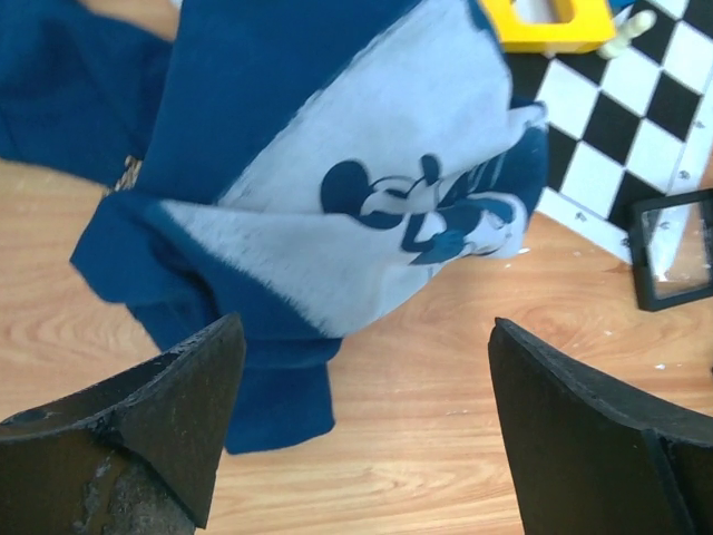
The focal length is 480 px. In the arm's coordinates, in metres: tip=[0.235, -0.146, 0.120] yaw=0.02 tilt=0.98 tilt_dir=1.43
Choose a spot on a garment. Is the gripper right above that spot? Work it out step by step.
Garment: at (331, 134)
Going straight down, the gripper lands at: (341, 323)
Gap right in the image ≈ -0.005 m
Gap up in the image ≈ 0.075 m
Image right, in the arm's axes = (cos(yaw), sin(yaw)) = (cos(0.02), sin(0.02)) = (1.000, 0.020)
Image up, in the arm's axes = (-sin(yaw), cos(yaw)) = (-0.020, 1.000)
Move = gap right × image right + gap up × image up = -0.005 × (1.000, 0.020) + 0.075 × (-0.020, 1.000) = (-0.007, 0.075) m
Target = tip + move = (0.235, -0.146) + (-0.007, 0.075) = (0.228, -0.071) m
Distance to move = √((-0.007)² + 0.075²) = 0.075 m
Lined up (within 0.02 m)? 0.075 ≥ 0.02, so no
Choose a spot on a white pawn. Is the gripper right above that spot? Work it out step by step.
White pawn: at (613, 50)
Going straight down, the gripper lands at: (341, 323)
Gap right in the image ≈ 0.178 m
Gap up in the image ≈ 0.167 m
Image right, in the arm's axes = (cos(yaw), sin(yaw)) = (cos(0.02), sin(0.02)) = (1.000, 0.020)
Image up, in the arm's axes = (-sin(yaw), cos(yaw)) = (-0.020, 1.000)
Move = gap right × image right + gap up × image up = 0.178 × (1.000, 0.020) + 0.167 × (-0.020, 1.000) = (0.175, 0.171) m
Target = tip + move = (0.235, -0.146) + (0.175, 0.171) = (0.410, 0.025) m
Distance to move = √(0.175² + 0.171²) = 0.245 m
Lined up (within 0.02 m)? 0.245 ≥ 0.02, so no
